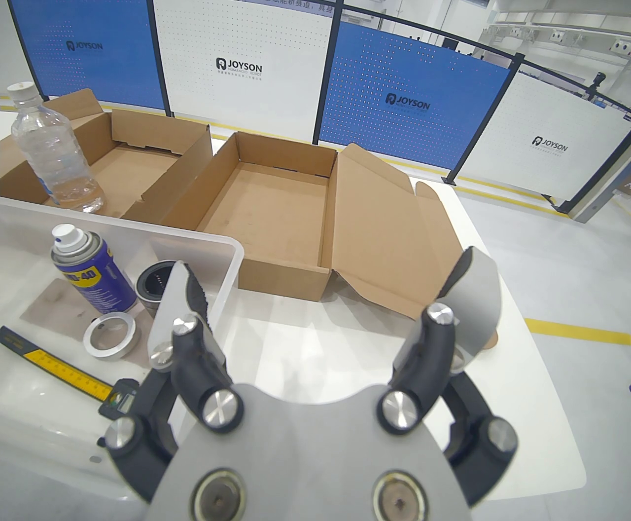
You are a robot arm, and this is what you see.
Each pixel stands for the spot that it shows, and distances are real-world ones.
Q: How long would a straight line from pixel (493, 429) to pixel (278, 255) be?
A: Approximately 316 millimetres.
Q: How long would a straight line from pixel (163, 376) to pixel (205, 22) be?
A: Approximately 2622 millimetres.
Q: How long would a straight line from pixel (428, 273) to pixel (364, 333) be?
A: Approximately 147 millimetres.
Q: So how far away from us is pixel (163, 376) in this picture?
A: That's 75 millimetres.
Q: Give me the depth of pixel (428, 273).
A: 361 millimetres, roughly.
